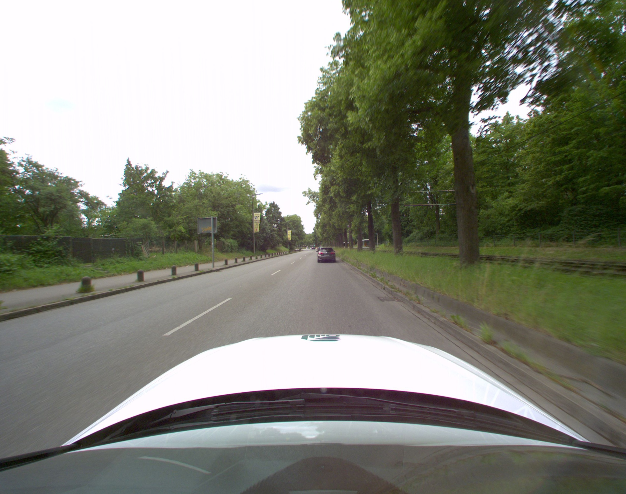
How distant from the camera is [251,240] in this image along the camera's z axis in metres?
44.2

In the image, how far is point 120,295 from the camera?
28.0ft

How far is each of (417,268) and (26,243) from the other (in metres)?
17.2

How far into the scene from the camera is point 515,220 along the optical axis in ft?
72.5

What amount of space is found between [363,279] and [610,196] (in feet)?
72.5

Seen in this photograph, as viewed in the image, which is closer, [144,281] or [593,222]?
[144,281]

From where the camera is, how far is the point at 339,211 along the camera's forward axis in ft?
89.7

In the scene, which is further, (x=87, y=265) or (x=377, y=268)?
(x=87, y=265)

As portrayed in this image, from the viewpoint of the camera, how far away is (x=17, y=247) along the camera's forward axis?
1065 cm

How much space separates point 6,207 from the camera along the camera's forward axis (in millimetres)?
16001

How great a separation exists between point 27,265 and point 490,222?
35.7 m

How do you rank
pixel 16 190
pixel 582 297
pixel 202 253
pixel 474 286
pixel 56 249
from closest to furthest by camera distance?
pixel 582 297 → pixel 474 286 → pixel 56 249 → pixel 16 190 → pixel 202 253

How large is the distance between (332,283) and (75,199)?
2390 cm

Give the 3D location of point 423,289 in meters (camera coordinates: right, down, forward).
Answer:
(2.78, 1.13, 6.12)

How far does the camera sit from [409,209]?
5516 centimetres

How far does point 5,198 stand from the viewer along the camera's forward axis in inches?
620

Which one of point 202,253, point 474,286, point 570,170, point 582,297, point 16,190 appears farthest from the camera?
point 202,253

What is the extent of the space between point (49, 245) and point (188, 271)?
6485 mm

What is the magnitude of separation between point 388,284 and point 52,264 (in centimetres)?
1606

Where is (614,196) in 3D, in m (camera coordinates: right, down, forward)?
(22.33, -3.64, 17.62)

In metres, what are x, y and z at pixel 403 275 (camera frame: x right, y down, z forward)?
(2.87, 0.99, 7.79)

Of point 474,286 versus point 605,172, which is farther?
point 605,172

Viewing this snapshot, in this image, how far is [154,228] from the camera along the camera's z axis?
18.5 m
